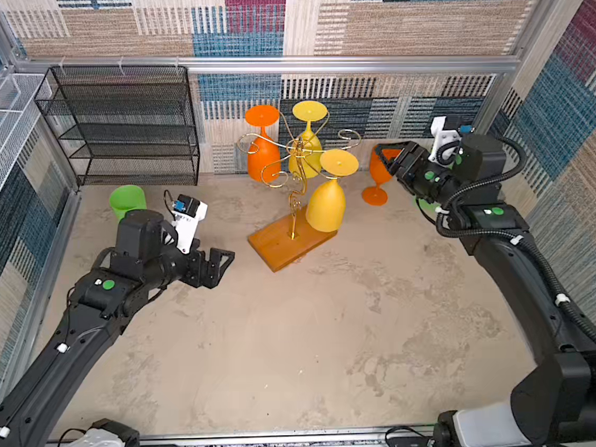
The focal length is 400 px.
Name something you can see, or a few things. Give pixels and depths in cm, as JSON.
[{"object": "black mesh shelf rack", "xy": [118, 125], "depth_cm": 113.0}]
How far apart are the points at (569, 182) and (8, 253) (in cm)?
125.0
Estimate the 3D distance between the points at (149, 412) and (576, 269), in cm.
92.5
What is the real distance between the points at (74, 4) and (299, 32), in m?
0.502
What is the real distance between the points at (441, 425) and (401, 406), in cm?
14.2
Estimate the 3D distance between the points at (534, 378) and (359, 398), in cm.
43.0
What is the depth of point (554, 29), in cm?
88.5
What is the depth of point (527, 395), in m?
0.469
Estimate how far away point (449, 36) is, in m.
0.956
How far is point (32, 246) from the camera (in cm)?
104.1
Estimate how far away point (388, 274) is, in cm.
101.9
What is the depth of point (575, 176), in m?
0.824
